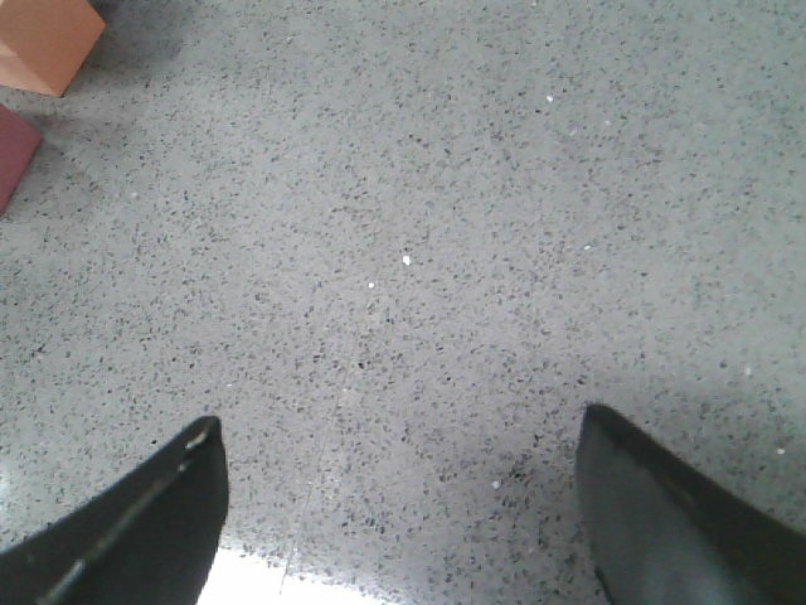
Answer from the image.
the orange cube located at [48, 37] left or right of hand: left
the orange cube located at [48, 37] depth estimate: 37.3 centimetres
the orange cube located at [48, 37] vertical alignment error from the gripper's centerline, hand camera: 8.0 centimetres up
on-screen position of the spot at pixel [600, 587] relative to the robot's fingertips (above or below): below
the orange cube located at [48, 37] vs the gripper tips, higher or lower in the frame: higher
